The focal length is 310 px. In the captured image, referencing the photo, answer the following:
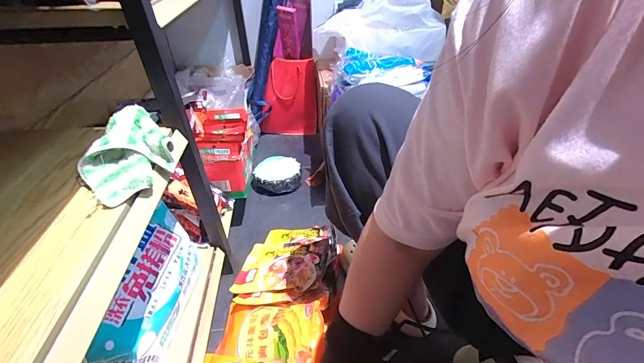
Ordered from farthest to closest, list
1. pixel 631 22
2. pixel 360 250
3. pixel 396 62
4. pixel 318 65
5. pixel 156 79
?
1. pixel 318 65
2. pixel 396 62
3. pixel 156 79
4. pixel 360 250
5. pixel 631 22

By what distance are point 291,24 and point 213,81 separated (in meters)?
0.41

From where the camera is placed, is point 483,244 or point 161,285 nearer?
point 483,244

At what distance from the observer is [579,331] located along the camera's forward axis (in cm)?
17.3

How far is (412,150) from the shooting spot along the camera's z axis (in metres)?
0.29

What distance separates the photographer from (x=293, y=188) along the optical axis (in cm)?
111.1

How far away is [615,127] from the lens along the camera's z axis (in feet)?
0.49

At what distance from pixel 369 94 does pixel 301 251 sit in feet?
1.53

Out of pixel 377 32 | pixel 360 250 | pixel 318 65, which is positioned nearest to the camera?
pixel 360 250

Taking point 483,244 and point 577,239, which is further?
point 483,244

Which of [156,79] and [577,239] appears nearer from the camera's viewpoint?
[577,239]

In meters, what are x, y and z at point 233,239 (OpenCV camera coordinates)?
(-0.272, 0.178, 0.946)

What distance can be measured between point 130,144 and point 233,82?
37.13 inches

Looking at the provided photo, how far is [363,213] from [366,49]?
767mm

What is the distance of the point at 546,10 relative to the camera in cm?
15.9

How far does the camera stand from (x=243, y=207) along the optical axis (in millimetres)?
1016

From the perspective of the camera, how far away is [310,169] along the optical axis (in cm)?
126.0

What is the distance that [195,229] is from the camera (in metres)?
0.74

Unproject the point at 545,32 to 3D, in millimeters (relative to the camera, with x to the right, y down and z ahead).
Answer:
(113, -75, 157)

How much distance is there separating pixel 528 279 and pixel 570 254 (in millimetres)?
34

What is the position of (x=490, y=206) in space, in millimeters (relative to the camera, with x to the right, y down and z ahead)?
(120, 18, 220)

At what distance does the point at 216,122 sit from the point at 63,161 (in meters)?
0.50

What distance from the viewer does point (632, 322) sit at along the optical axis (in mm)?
152
